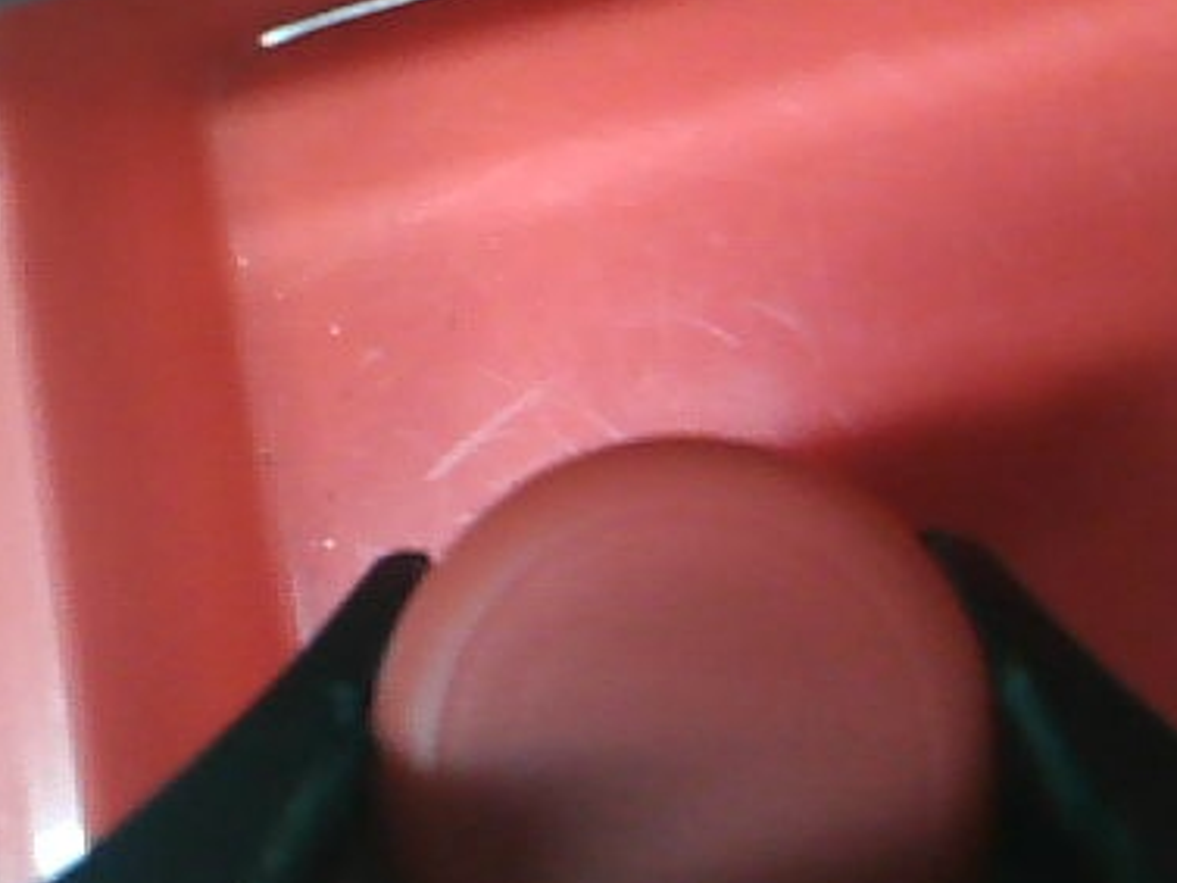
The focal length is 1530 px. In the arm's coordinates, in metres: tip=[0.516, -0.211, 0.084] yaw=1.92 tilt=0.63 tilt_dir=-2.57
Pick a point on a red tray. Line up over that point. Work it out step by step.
Red tray: pixel (1153, 170)
Spot straight below the gripper: (706, 666)
Offset right in the image ≈ 0.044 m
Offset up in the image ≈ 0.053 m
Image right, in the arm's axes = (cos(yaw), sin(yaw)) = (cos(1.92), sin(1.92)) = (-0.342, 0.940)
Image up, in the arm's axes = (-sin(yaw), cos(yaw)) = (-0.940, -0.342)
Move = offset right × image right + offset up × image up = 0.044 × (-0.342, 0.940) + 0.053 × (-0.940, -0.342) = (-0.065, 0.023) m
Goal = tip + move = (0.516, -0.211) + (-0.065, 0.023) = (0.451, -0.188) m
Distance to move = √((-0.065)² + 0.023²) = 0.069 m
Already lined up (within 0.02 m)? 0.069 ≥ 0.02, so no
